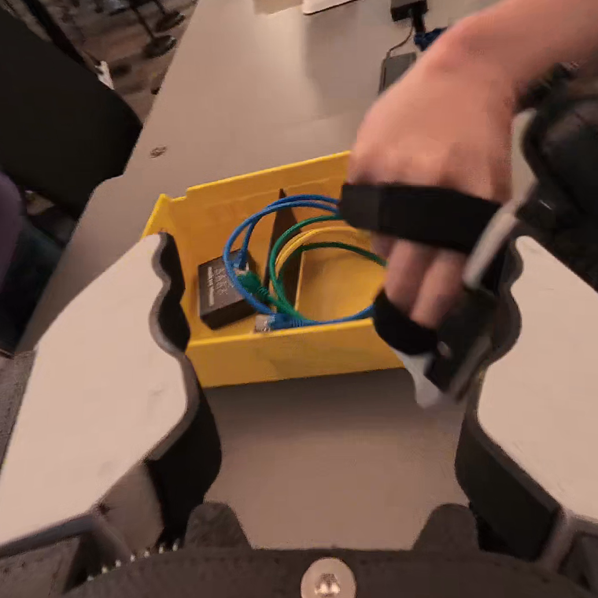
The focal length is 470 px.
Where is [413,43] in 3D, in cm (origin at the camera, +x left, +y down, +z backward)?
(-21.4, -47.1, -80.3)

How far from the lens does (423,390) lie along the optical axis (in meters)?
0.239

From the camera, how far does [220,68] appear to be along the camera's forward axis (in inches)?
40.48

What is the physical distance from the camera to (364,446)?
39.9cm

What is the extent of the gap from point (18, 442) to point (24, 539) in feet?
0.053

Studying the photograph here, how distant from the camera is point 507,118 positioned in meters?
0.205

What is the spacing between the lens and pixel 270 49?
0.999 meters

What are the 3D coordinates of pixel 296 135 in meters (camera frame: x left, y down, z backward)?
(-0.001, -0.256, -0.709)

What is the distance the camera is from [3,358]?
2.139ft

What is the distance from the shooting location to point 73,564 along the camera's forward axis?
61mm

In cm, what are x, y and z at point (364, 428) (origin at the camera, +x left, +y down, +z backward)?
(-5.9, 11.0, -40.8)

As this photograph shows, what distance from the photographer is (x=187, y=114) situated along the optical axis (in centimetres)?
95.0

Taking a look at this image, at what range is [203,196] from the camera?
53.8 centimetres
